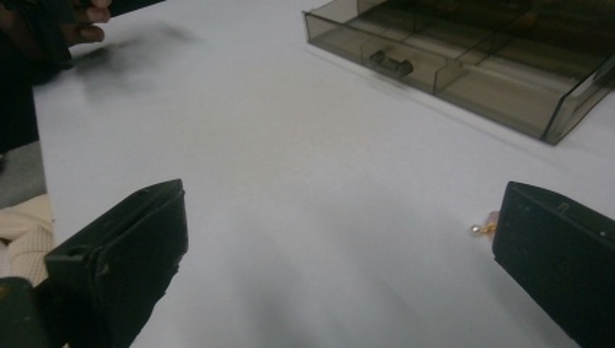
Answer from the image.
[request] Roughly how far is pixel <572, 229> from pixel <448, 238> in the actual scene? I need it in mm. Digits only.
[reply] 83
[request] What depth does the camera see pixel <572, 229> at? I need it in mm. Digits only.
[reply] 65
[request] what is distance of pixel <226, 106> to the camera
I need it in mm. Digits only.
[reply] 255
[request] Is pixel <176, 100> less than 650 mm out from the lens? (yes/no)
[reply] yes
